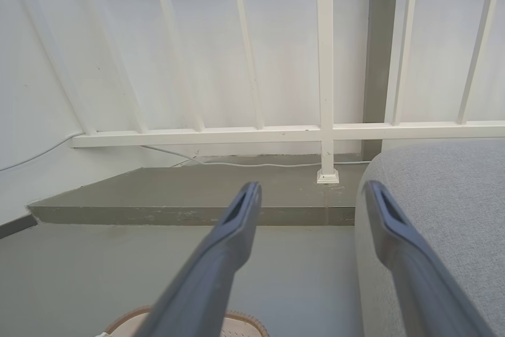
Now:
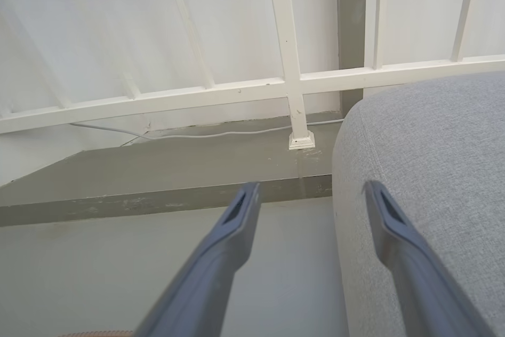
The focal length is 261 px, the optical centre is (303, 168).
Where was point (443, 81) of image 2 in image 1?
[442, 145]
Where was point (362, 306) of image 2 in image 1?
[377, 286]
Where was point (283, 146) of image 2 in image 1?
[312, 180]
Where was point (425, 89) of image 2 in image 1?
[428, 150]
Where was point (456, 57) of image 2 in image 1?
[460, 120]
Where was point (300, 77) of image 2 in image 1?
[333, 126]
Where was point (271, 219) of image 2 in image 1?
[297, 240]
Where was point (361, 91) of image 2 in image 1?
[380, 141]
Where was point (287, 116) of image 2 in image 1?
[316, 155]
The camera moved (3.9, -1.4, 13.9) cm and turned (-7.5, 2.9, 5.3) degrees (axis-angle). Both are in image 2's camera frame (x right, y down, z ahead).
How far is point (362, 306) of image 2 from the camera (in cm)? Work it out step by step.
In image 1: (377, 286)
Lens distortion: small
Corrected for the turn = (377, 286) rotated by (7.5, -2.9, -5.3) degrees = (368, 240)
Parallax in y = 240 - 306 = -66 px
Pixels from centre = 240 - 168 = 72 px
Depth = (focal length * move down - pixels from centre * move ahead) / parallax = (261 * (-1.4) - 72 * 13.9) / (-66) = (-365.4 - 1000.8) / (-66) = -1366.2 / (-66) = 20.7 cm
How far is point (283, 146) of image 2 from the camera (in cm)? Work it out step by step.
In image 1: (312, 180)
Lens distortion: small
Corrected for the turn = (312, 180) rotated by (7.5, -2.9, -5.3) degrees = (298, 146)
Parallax in x = 298 - 283 = 15 px
Pixels from centre = 298 - 303 = -5 px
Depth = (focal length * move right - pixels from centre * move ahead) / parallax = (261 * 3.9 - (-5) * 13.9) / 15 = (1017.9 - (-69.5)) / 15 = 1087.4 / 15 = 72.5 cm
